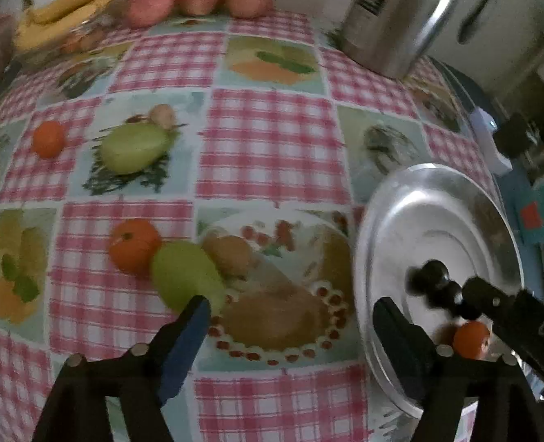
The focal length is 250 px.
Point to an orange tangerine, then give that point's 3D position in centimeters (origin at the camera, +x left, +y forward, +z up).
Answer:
(134, 245), at (8.2, 13.3, -1.4)

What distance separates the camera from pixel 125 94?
8.02 inches

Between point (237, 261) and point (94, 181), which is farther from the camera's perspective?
point (94, 181)

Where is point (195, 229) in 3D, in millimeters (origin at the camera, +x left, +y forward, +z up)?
(54, 170, -6)

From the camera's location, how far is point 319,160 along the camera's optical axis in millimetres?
206

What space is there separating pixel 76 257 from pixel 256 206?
0.148 metres

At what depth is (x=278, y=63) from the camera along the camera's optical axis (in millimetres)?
247

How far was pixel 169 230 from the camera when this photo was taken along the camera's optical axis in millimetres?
167

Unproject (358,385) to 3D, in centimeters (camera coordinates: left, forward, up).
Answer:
(-6.1, 14.6, -12.0)

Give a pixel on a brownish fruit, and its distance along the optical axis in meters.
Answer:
(228, 255), 0.149 meters

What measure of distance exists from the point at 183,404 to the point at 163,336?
10.0cm

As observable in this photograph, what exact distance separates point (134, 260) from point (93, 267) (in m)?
0.053

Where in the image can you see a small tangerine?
(48, 139)

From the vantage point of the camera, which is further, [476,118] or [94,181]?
[476,118]

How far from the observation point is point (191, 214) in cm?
17.3

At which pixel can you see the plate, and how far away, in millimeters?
[400,204], 197 millimeters

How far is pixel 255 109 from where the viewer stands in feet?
0.709

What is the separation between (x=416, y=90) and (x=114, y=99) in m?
0.387

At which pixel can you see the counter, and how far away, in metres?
(273,139), 0.207 metres

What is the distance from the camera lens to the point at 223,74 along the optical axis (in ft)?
0.747

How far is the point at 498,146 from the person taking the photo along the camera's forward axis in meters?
0.244

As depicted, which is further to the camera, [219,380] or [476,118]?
[476,118]

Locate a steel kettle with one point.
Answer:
(400, 12)
